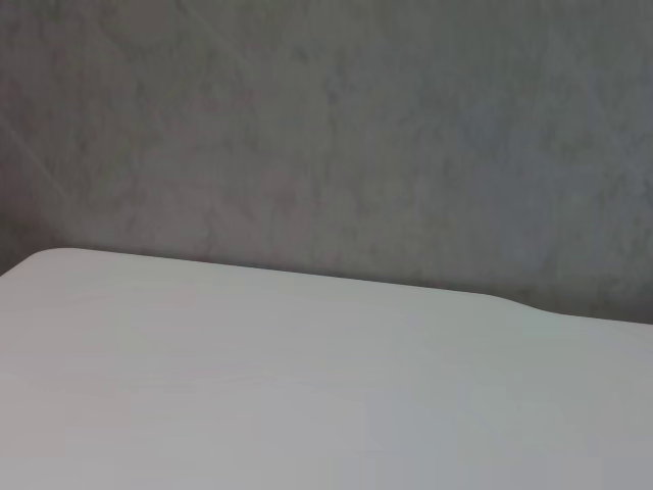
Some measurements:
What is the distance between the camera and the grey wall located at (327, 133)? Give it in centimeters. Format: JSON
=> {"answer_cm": 49}
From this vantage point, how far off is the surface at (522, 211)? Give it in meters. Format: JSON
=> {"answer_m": 0.50}
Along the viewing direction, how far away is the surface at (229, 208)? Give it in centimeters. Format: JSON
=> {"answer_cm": 52}
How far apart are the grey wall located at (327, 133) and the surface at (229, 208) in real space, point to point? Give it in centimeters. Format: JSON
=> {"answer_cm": 10}
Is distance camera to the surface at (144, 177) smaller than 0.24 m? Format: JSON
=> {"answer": false}
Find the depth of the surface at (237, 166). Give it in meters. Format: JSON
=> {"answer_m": 0.51}
